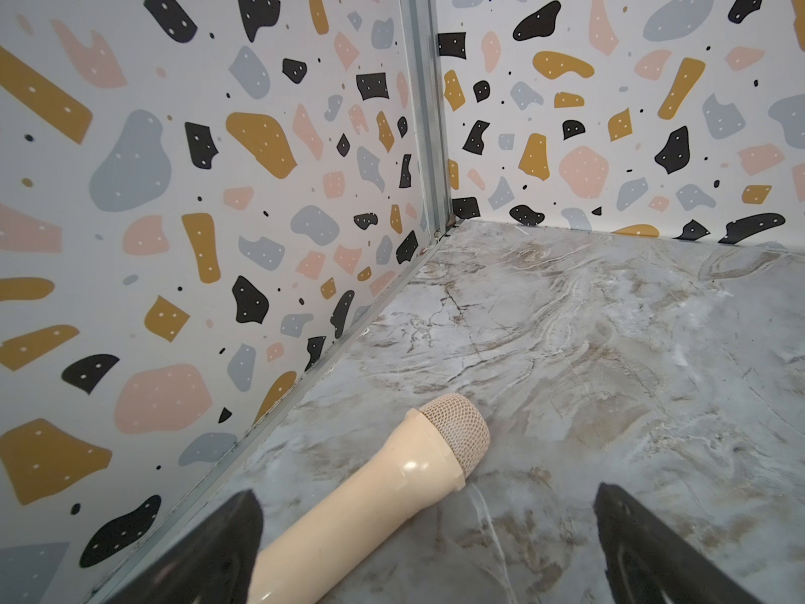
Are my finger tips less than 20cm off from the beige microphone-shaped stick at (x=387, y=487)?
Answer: yes
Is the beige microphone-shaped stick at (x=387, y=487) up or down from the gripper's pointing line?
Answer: down
